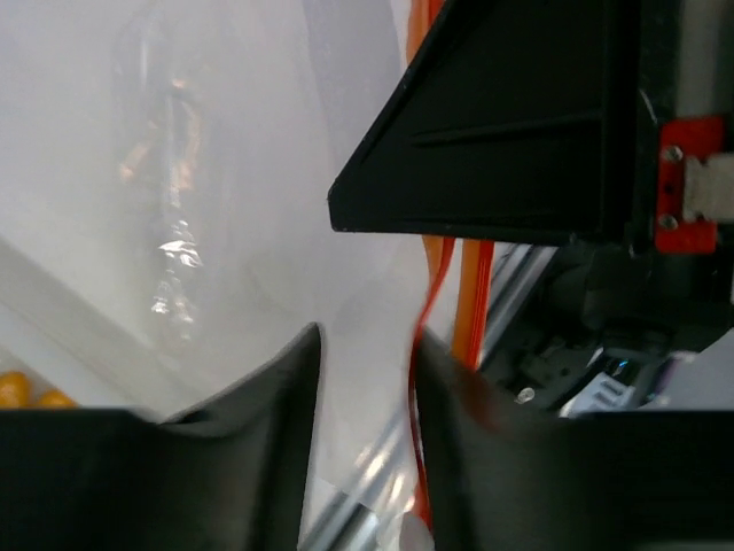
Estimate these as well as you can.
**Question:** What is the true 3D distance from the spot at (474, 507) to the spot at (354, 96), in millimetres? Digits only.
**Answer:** 365

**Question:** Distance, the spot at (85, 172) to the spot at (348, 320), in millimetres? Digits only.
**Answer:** 226

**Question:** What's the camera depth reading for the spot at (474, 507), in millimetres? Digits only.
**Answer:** 65

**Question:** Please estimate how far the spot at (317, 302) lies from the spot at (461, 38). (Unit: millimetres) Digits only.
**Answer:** 266

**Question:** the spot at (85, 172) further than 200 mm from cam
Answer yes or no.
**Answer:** yes

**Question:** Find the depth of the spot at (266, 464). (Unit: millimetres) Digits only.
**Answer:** 72

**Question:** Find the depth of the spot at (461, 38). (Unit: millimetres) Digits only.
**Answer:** 94

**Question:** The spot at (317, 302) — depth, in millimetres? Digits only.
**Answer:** 344

